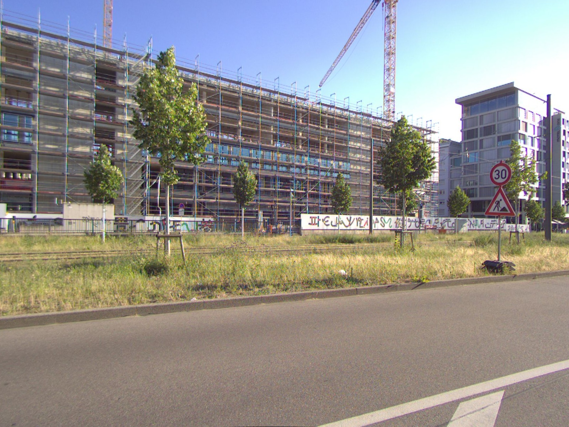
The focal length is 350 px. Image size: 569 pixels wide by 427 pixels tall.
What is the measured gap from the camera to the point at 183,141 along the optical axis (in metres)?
9.16

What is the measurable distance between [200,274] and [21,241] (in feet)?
52.1

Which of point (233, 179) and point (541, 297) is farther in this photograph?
point (233, 179)

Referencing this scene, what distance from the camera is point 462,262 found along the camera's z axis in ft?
33.6

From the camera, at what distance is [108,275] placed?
7.70 m

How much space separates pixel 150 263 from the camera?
8815mm

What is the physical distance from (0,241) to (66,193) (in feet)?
72.2

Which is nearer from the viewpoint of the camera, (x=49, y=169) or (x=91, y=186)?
(x=91, y=186)

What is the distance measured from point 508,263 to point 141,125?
34.9 ft

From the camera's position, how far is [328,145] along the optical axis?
6617cm

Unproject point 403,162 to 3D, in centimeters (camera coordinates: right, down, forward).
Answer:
(509, -210, 1509)

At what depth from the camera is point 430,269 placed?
8.83m

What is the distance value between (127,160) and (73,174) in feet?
19.6

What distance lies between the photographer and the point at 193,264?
914 cm

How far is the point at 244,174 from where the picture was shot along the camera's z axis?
2754cm

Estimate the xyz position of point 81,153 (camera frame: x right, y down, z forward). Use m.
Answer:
(-21.95, -6.24, 37.45)

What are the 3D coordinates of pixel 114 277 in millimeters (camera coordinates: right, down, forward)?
(-3802, 1361, 7712)

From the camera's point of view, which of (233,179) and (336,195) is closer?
(233,179)

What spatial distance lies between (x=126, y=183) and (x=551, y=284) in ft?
138

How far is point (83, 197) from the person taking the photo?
128ft

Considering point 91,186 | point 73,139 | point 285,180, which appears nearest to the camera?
point 91,186

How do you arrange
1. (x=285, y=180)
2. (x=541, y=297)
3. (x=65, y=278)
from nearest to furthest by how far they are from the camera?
(x=541, y=297)
(x=65, y=278)
(x=285, y=180)

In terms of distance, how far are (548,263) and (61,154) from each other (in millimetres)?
42900
